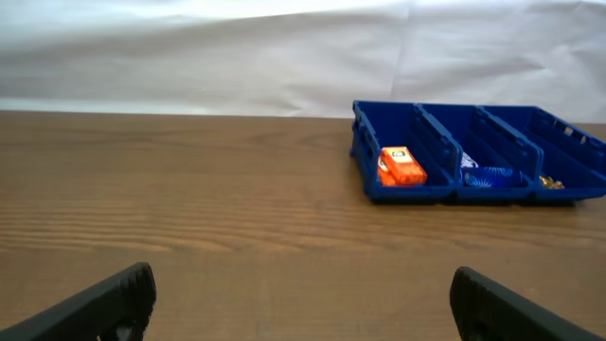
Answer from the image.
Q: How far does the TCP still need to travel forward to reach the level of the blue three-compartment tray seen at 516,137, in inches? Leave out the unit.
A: 12
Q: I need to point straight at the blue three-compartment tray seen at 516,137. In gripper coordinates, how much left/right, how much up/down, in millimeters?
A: right 260, then down 61
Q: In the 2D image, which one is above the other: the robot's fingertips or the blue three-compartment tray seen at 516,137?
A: the blue three-compartment tray seen at 516,137
